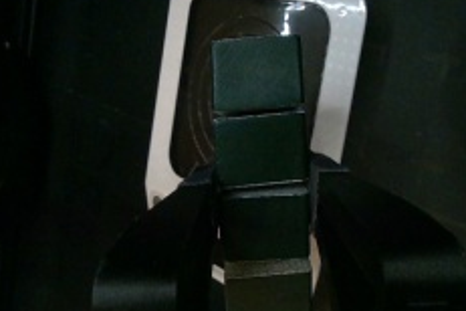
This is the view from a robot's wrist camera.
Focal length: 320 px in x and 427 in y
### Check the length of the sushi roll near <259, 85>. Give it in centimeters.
3 centimeters

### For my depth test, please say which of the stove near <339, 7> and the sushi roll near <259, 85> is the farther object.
the stove

